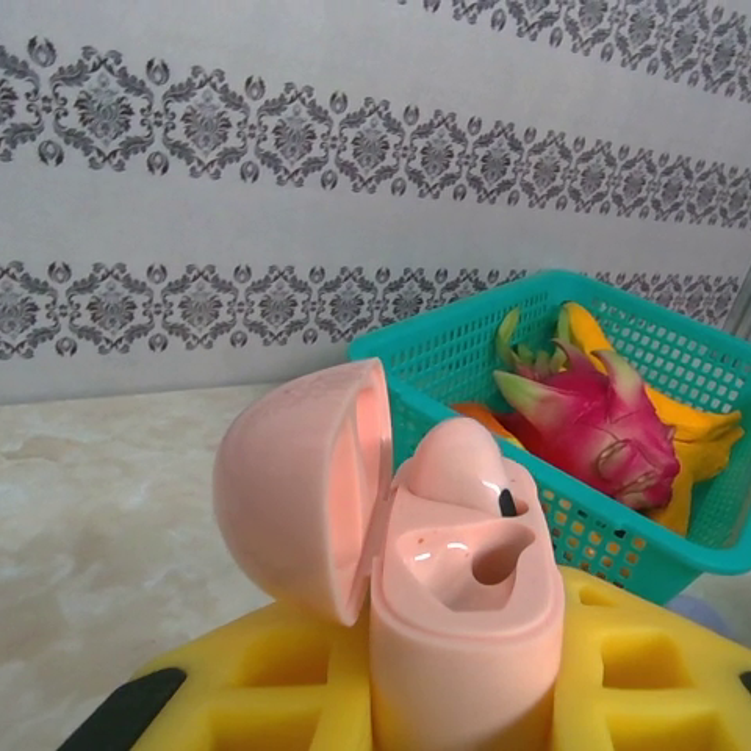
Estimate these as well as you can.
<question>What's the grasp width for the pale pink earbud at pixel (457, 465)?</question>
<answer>1.3 centimeters</answer>
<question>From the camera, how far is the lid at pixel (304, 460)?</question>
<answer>5.8 centimeters</answer>
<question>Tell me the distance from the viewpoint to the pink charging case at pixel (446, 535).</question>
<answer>7.5 centimeters</answer>
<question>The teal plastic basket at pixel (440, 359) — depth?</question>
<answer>47.6 centimeters</answer>
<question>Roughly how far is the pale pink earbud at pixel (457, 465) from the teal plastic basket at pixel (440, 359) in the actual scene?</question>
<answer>39.6 centimeters</answer>
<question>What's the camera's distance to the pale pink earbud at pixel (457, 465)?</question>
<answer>8.2 centimeters</answer>
